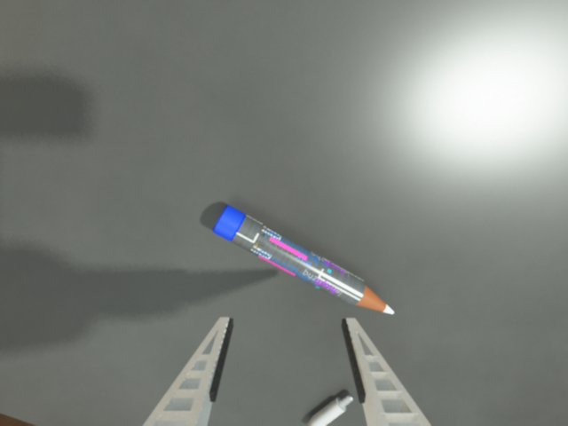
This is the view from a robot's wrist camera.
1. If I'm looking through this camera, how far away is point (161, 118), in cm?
About 15.9 cm.
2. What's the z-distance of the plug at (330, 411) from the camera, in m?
Roughly 0.219 m from the viewpoint.
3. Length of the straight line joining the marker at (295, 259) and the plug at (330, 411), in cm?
Just about 13.4 cm.
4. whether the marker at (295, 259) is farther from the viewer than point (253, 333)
no
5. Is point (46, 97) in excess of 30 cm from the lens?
no
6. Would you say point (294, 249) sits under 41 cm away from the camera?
yes
